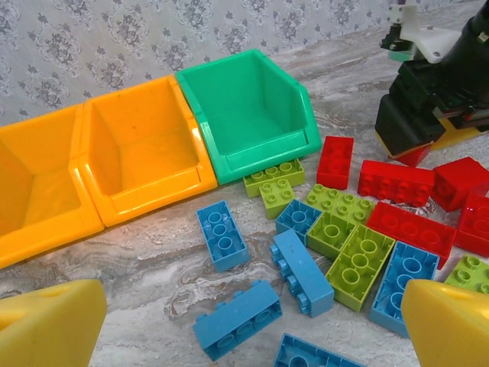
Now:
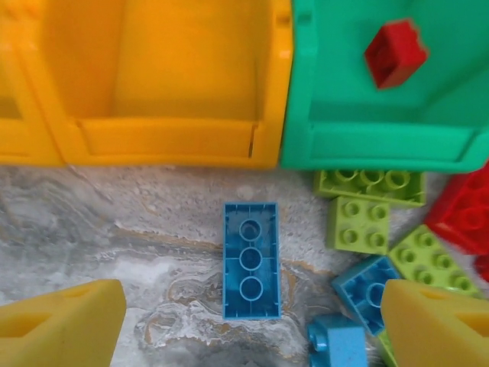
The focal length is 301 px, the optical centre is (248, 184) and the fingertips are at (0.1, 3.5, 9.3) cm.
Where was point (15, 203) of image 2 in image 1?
[73, 273]
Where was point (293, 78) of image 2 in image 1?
[203, 138]
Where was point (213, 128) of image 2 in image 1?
[177, 174]
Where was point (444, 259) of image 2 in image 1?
[332, 191]
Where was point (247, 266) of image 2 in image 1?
[219, 233]
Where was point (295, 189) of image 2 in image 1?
[239, 201]
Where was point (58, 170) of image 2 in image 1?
[97, 245]
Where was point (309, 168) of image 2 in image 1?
[235, 178]
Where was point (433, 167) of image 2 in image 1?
[298, 152]
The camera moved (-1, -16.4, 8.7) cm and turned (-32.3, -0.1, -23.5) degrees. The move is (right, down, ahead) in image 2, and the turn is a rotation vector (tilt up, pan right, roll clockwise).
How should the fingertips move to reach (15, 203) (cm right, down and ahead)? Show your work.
Same point in image 1: (73, 273)
Lens distortion: small
Corrected for the turn = (73, 273) rotated by (32.3, 0.1, 23.5) degrees = (77, 20)
Parallax in y = 20 - 203 = -183 px
Pixels from centre = 20 - 184 = -164 px
Depth = (focal length * move down - pixels from centre * move ahead) / parallax = (301 * (-16.4) - (-164) * 8.7) / (-183) = (-4936.4 - (-1426.8)) / (-183) = -3509.6 / (-183) = 19.2 cm
Right of the camera: about -15.1 cm
Down from the camera: about 1.3 cm
Offset = (right, down, depth) - fingertips = (-15.1, 1.3, 19.2) - (0.1, 3.5, 9.3) = (-15.2, -2.2, 9.9) cm
Between the fingers? no
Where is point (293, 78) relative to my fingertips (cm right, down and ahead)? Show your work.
Same point in image 1: (203, 138)
Lens distortion: small
Corrected for the turn = (203, 138) rotated by (32.3, 0.1, 23.5) degrees = (261, -93)
Parallax in y = -93 - 78 = -171 px
Pixels from centre = -93 - 184 = -277 px
Depth = (focal length * move down - pixels from centre * move ahead) / parallax = (301 * (-16.4) - (-277) * 8.7) / (-171) = (-4936.4 - (-2409.9)) / (-171) = -2526.5 / (-171) = 14.8 cm
Right of the camera = (x - centre x) * depth / focal length = (293 - 248) * 14.8 / 301 = 2.2 cm
Down from the camera = (y - centre y) * depth / focal length = (78 - 184) * 14.8 / 301 = -5.2 cm
Offset = (right, down, depth) - fingertips = (2.2, -5.2, 14.8) - (0.1, 3.5, 9.3) = (2.1, -8.7, 5.5) cm
Between the fingers? no
